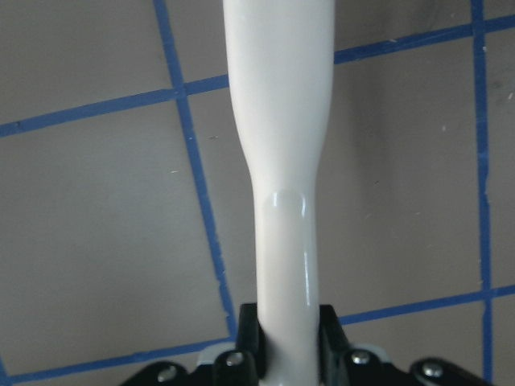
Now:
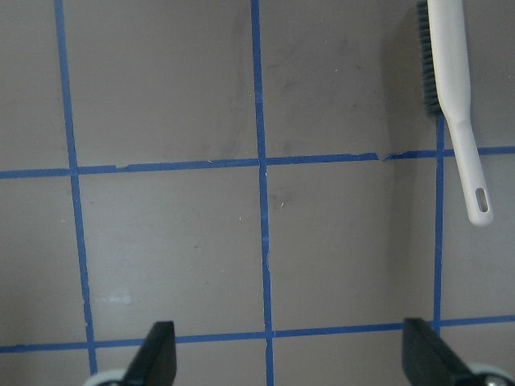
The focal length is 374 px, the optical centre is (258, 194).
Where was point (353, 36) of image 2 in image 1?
out of view
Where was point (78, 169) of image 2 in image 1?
[186, 86]
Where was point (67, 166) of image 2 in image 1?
[169, 85]
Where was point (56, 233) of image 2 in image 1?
[166, 191]
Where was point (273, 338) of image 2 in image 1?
[494, 299]
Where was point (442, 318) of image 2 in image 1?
out of view
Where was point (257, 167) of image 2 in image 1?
[469, 39]
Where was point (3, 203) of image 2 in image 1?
[80, 156]
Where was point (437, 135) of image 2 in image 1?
out of view
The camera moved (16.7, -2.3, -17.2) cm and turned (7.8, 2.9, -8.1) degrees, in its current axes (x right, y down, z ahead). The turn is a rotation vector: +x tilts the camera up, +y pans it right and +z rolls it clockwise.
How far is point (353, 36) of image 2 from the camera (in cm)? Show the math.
In image 1: out of view, so can't triangulate
Depth by eye ≈ 47.1 cm
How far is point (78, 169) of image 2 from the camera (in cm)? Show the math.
In image 1: (186, 86)
Lens distortion: small
Without the rotation = (186, 86) rotated by (-7.8, -2.9, 8.1) degrees = (181, 128)
Parallax in x = 181 − 78 = 103 px
Pixels from centre = 181 − 258 = -77 px
Depth = (focal length × move right − pixels from centre × move ahead) ÷ parallax = (374 × 16.7 − (-77) × (-17.2)) ÷ 103 = (6245.8 − 1324.4) ÷ 103 = 4921.4 ÷ 103 = 47.8 cm
